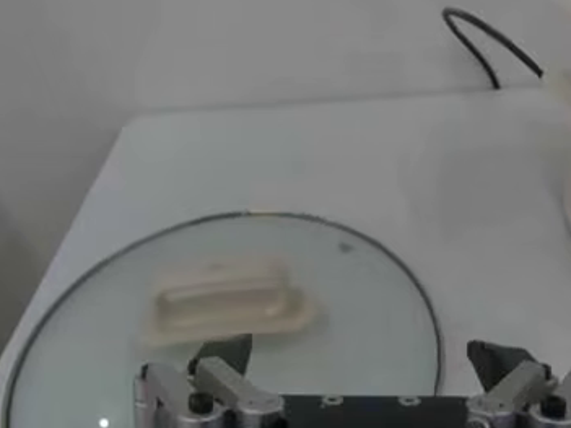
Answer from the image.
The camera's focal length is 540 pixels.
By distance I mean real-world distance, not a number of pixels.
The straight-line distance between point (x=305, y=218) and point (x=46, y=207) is 44.6 cm.
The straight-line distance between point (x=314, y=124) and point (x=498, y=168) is 21.2 cm.
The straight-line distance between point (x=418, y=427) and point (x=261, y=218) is 33.3 cm.
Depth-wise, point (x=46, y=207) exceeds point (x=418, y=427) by 60.8 cm.
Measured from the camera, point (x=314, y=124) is 61.7 cm away.
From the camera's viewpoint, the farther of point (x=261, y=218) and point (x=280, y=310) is point (x=261, y=218).
